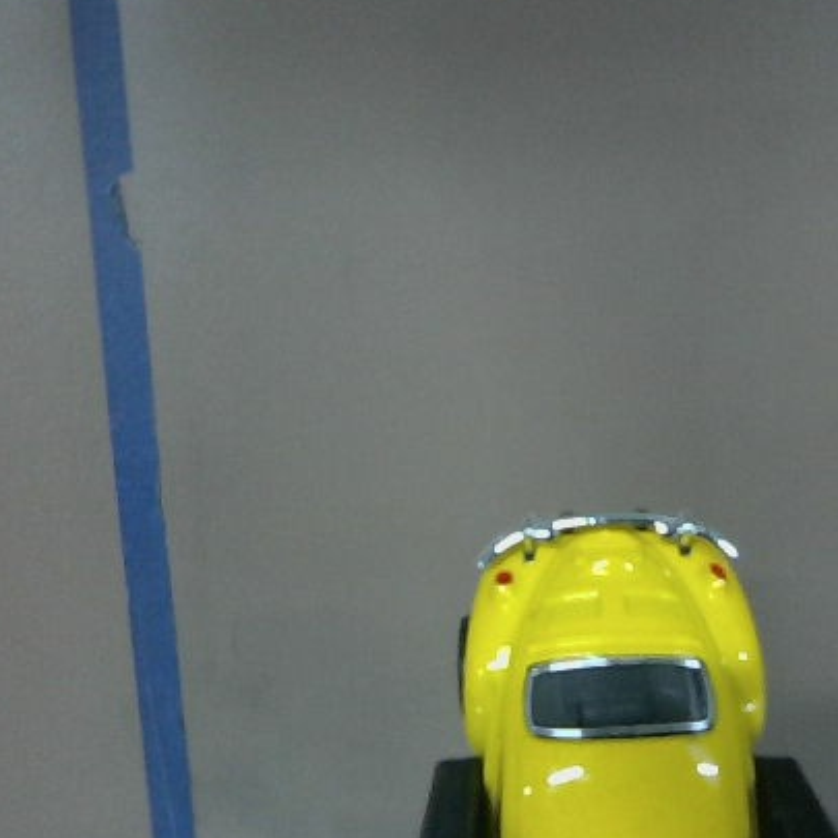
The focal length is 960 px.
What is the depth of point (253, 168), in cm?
20.4
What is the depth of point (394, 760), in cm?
23.0
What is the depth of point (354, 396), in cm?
21.4
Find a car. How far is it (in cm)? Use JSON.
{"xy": [611, 646], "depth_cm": 14.1}
